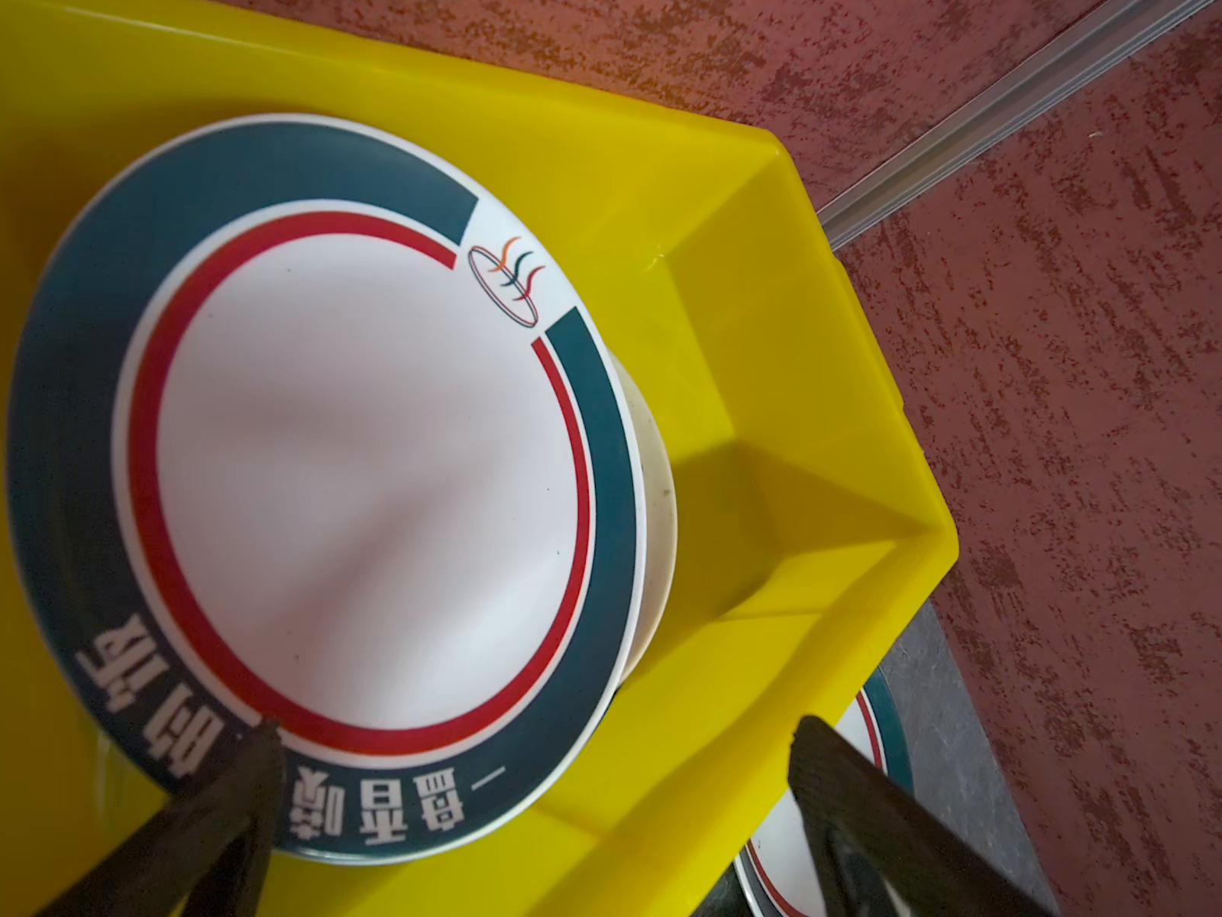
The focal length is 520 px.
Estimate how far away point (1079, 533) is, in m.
0.432
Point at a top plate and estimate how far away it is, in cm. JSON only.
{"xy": [326, 498], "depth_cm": 13.8}
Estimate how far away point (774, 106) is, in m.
0.318
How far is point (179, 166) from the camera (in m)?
0.113
